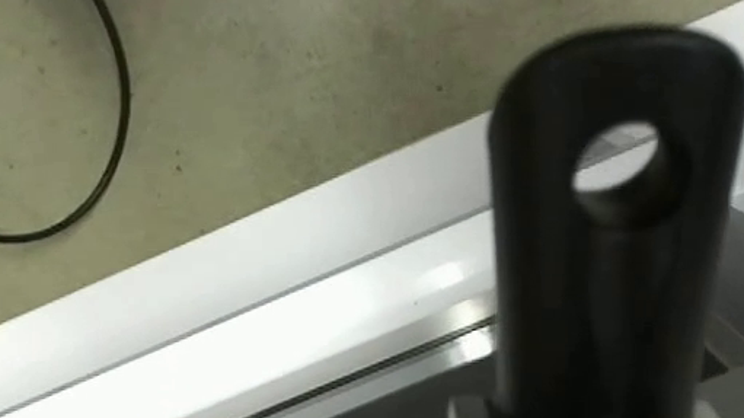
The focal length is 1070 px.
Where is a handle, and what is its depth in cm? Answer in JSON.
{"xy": [602, 251], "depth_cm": 12.8}
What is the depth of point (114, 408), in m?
0.69
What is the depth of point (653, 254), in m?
0.13
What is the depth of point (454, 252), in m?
0.66
